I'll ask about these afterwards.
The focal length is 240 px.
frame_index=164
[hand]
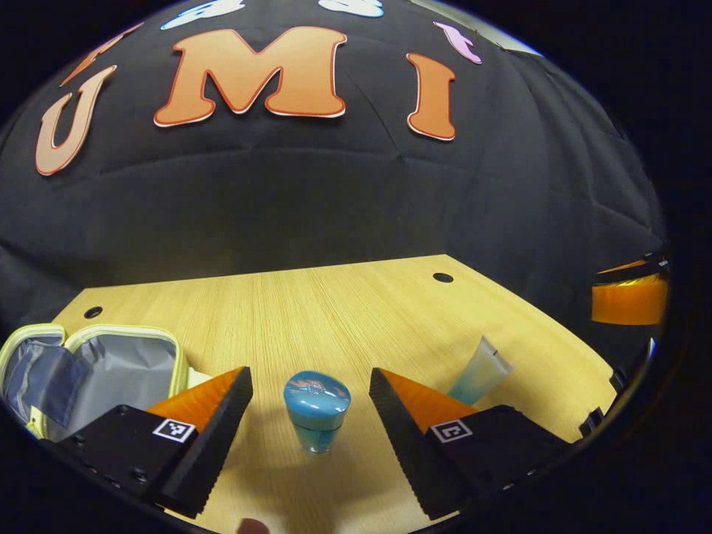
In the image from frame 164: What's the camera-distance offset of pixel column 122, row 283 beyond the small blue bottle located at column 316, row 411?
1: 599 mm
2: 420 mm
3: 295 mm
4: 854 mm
3

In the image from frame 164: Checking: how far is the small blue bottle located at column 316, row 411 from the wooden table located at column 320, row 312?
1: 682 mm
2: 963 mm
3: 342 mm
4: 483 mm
3

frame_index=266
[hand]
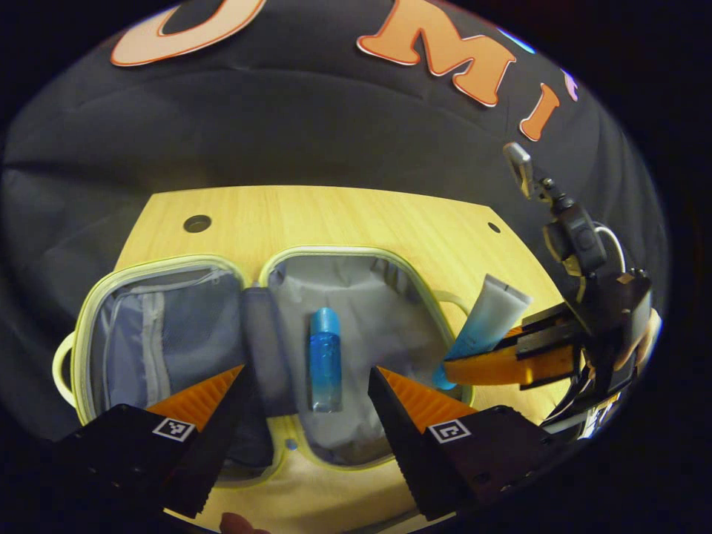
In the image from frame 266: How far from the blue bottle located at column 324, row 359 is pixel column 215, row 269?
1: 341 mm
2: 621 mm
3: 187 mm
3

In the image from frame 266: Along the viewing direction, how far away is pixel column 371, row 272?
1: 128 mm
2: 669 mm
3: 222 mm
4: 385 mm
4

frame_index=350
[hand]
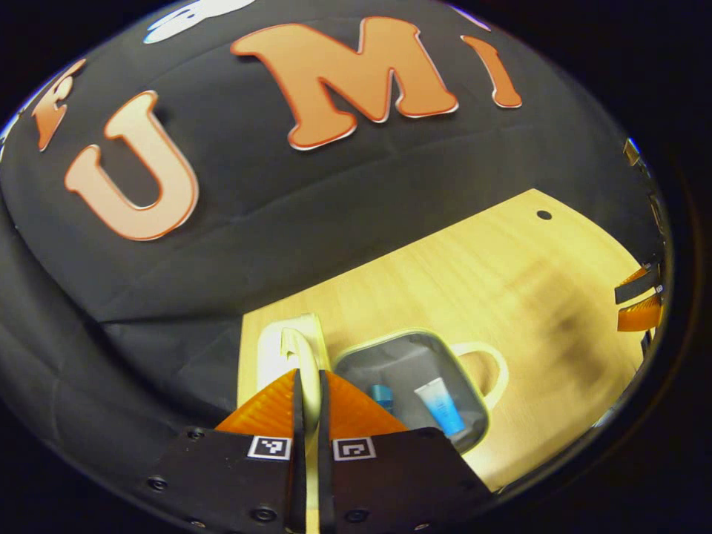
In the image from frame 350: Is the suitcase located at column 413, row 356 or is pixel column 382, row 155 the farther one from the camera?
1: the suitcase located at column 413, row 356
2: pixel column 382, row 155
2

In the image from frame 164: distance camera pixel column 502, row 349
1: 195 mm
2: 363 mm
2

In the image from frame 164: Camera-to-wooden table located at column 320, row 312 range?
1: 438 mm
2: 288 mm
1

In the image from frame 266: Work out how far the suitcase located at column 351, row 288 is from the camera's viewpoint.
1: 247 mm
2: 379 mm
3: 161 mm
2

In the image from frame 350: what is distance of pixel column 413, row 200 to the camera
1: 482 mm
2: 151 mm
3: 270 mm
1

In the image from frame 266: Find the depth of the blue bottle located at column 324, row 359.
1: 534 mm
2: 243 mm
2

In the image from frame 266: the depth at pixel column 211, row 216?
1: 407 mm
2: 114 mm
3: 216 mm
1

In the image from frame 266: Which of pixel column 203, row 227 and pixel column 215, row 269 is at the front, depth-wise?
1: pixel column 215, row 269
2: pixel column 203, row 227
1

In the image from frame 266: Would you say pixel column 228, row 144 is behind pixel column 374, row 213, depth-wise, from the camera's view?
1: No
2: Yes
1

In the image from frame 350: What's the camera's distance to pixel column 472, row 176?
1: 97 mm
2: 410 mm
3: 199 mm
2

